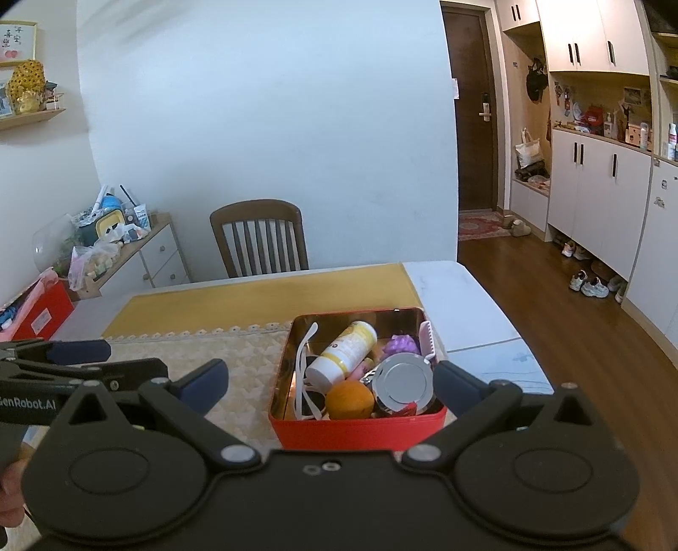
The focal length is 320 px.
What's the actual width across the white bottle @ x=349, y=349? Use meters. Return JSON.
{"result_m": 0.044}
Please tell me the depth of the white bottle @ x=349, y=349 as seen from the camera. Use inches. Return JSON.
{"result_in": 15.4}
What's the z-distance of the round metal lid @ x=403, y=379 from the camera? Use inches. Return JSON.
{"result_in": 13.2}
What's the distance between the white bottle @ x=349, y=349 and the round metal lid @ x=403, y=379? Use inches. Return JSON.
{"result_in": 3.3}
